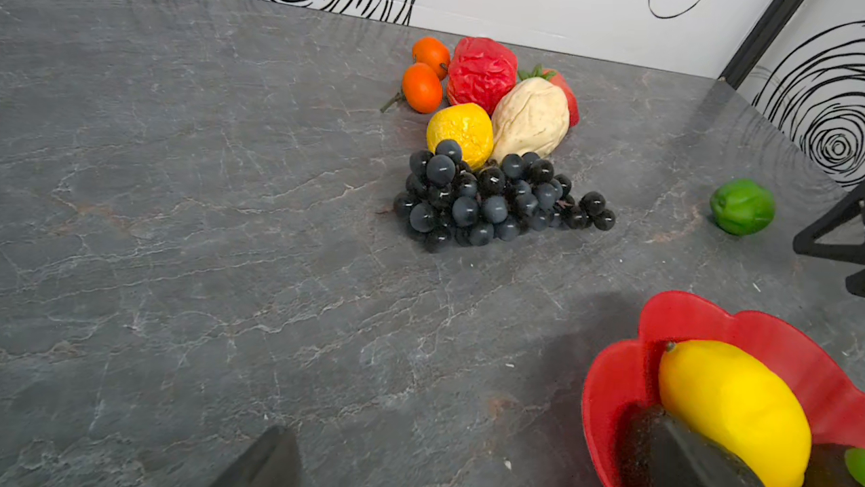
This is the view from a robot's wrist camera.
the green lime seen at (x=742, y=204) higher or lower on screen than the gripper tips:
higher
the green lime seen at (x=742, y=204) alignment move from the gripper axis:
25.9 cm to the right, then 13.2 cm down
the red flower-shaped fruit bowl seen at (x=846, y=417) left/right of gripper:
right
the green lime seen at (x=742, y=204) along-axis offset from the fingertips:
32.6 cm
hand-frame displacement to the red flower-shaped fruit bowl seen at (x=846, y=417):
23.7 cm to the right, then 17.0 cm down, then 13.4 cm forward
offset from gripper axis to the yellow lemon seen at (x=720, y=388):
13.0 cm to the right, then 11.5 cm down
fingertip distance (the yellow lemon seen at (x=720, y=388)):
20.5 cm
